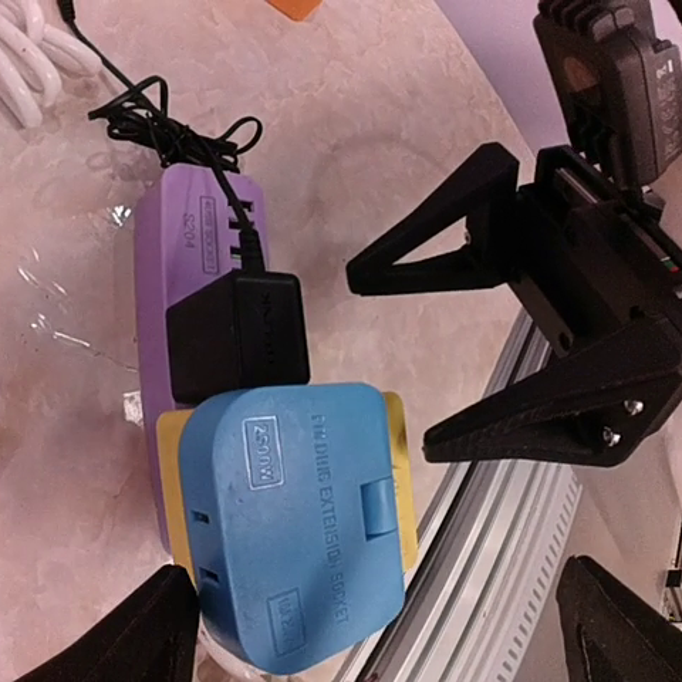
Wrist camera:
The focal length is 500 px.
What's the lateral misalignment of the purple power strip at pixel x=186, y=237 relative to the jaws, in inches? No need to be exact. 3 inches to the left
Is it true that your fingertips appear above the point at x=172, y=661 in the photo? Yes
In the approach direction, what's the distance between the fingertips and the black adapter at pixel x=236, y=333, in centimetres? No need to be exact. 6 centimetres
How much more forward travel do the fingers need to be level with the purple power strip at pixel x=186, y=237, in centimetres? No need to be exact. 12 centimetres
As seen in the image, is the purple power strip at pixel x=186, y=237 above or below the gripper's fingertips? Above
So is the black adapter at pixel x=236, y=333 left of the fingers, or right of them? Left
